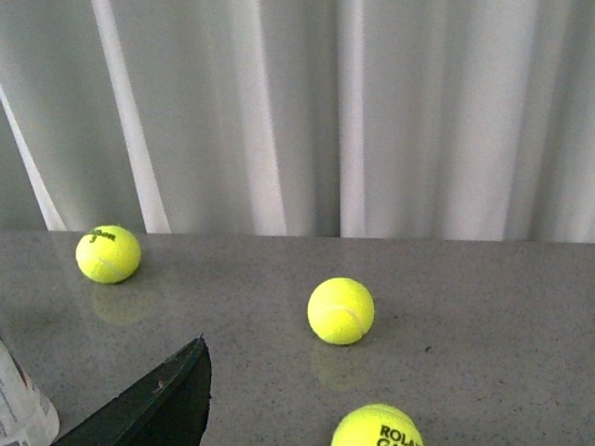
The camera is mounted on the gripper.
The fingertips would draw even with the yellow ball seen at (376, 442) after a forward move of 145 mm.
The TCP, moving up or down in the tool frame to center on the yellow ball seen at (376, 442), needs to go 213 mm down.
